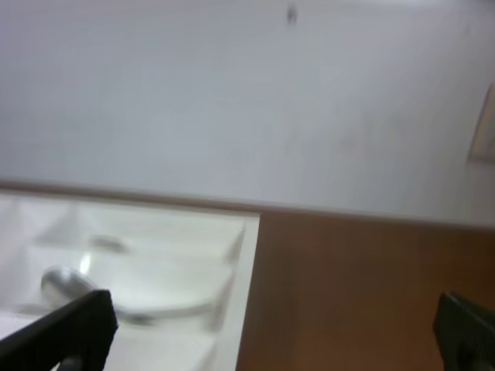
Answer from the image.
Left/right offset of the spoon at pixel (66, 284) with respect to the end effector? Left by 23.2 centimetres.
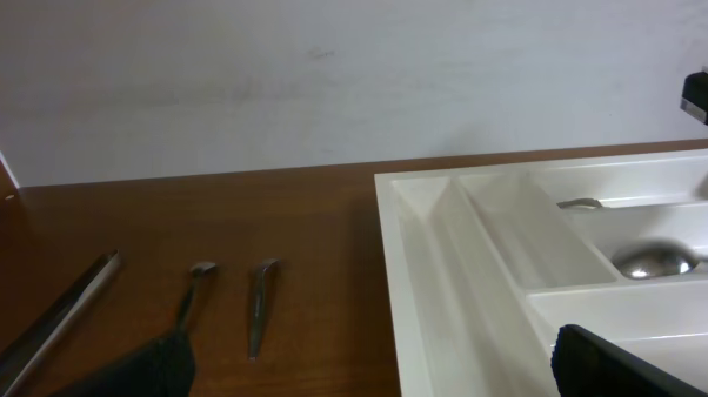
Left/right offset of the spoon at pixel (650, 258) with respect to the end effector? Right by 26.6 centimetres.
